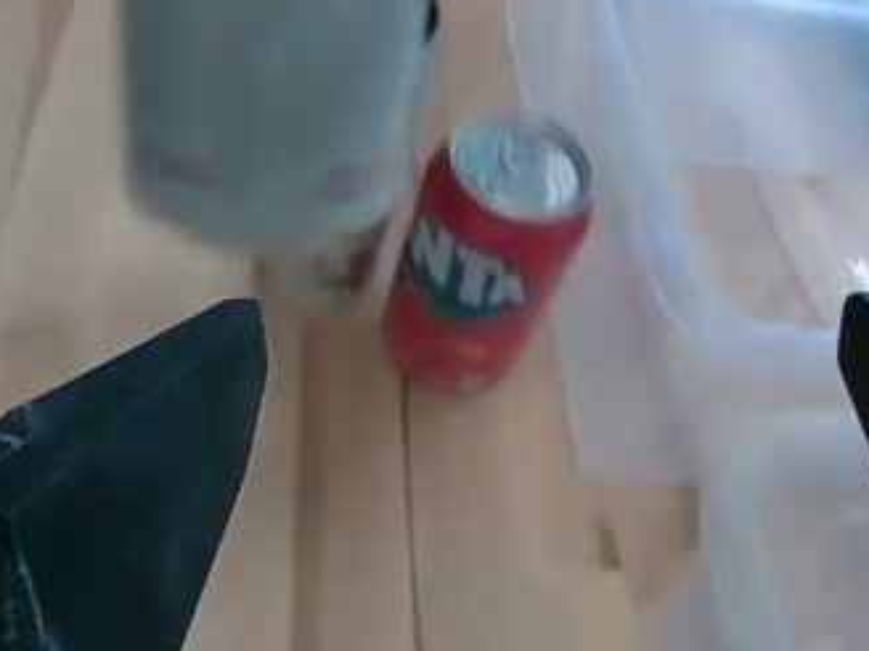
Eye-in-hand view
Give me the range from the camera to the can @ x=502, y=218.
29.4 centimeters

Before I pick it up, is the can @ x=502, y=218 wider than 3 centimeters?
yes

